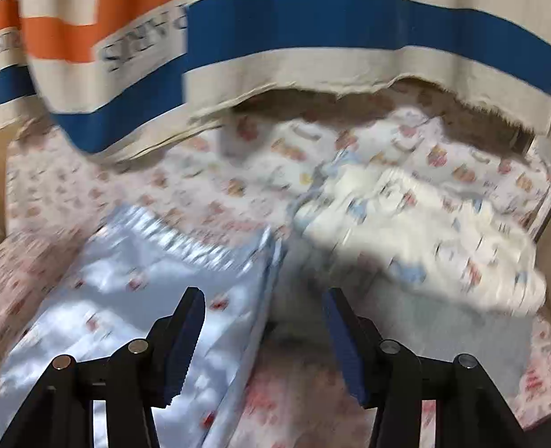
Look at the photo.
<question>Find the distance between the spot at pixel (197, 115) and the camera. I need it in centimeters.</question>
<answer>About 23.4 centimeters from the camera.</answer>
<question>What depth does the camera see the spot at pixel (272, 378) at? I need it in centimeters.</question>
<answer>The camera is 22.1 centimeters from the spot at pixel (272, 378).</answer>
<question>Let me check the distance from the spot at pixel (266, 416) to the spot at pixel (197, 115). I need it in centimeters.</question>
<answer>27.5 centimeters</answer>
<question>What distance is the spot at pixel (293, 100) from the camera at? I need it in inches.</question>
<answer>Estimated at 13.5 inches.</answer>
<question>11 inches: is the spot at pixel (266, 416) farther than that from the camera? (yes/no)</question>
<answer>no</answer>
